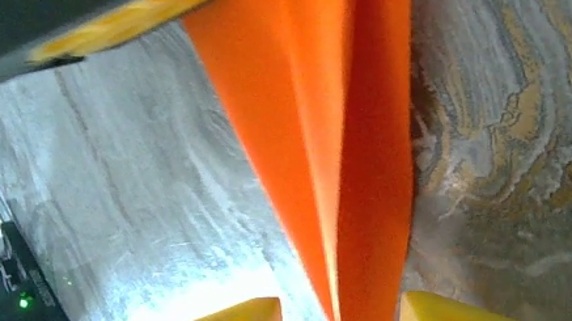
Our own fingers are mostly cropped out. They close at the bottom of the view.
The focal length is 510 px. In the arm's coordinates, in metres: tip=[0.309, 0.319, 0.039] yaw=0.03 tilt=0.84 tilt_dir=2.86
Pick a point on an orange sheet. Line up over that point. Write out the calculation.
Orange sheet: pixel (304, 49)
Where the gripper would land: (409, 280)
Error right in the picture ≈ -0.026 m
Error up in the picture ≈ 0.047 m
Picture right, in the arm's axes = (cos(yaw), sin(yaw)) = (cos(0.03), sin(0.03)) = (1.000, 0.030)
Picture up, in the arm's axes = (-sin(yaw), cos(yaw)) = (-0.030, 1.000)
Move = error right × picture right + error up × picture up = -0.026 × (1.000, 0.030) + 0.047 × (-0.030, 1.000) = (-0.027, 0.046) m
New position = tip + move = (0.309, 0.319) + (-0.027, 0.046) = (0.282, 0.365) m
Length of the move = √((-0.027)² + 0.046²) = 0.053 m
Already lined up (within 0.02 m)? 0.053 ≥ 0.02, so no
